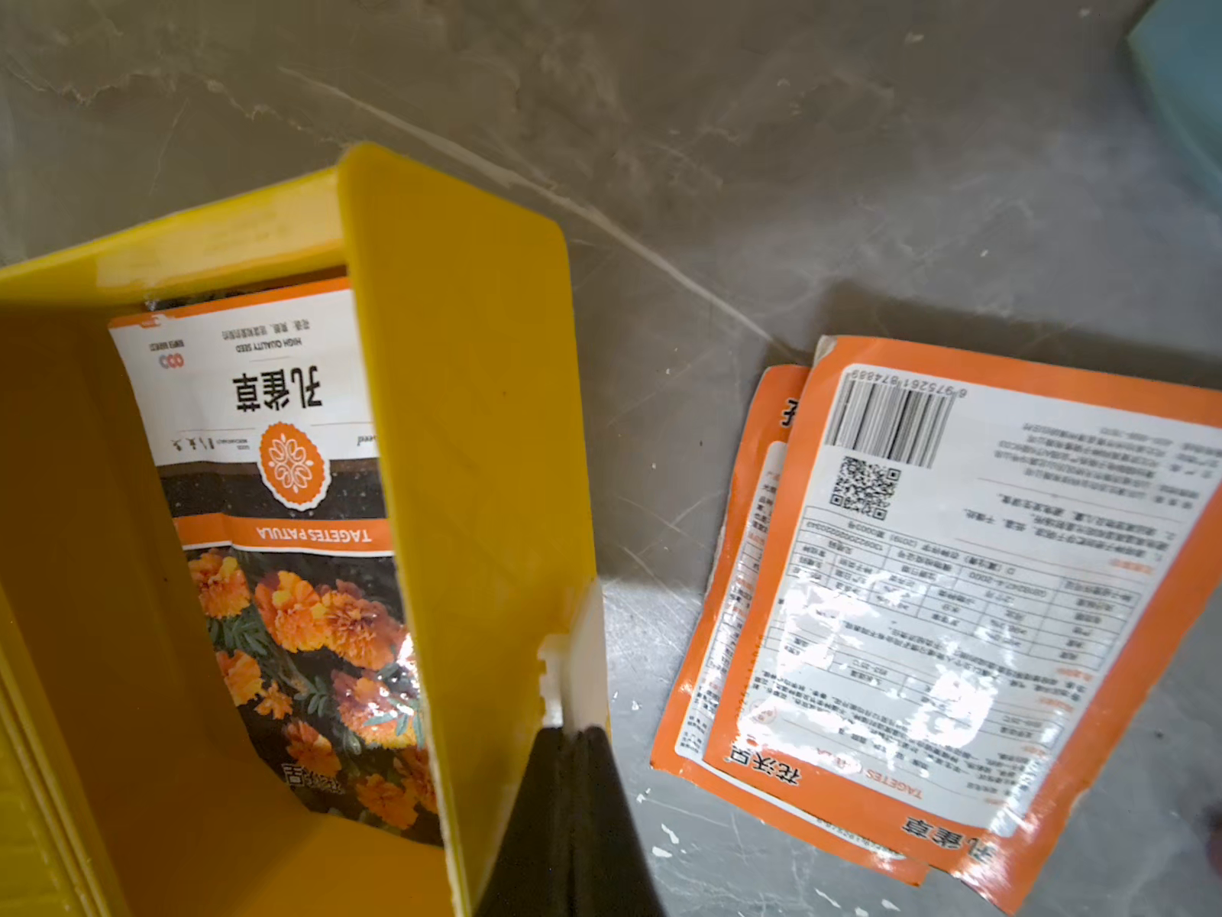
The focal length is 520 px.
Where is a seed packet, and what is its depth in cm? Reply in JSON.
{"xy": [1016, 510], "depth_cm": 15.1}
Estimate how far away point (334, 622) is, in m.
0.170
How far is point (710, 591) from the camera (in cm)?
20.2
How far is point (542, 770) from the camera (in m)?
0.081
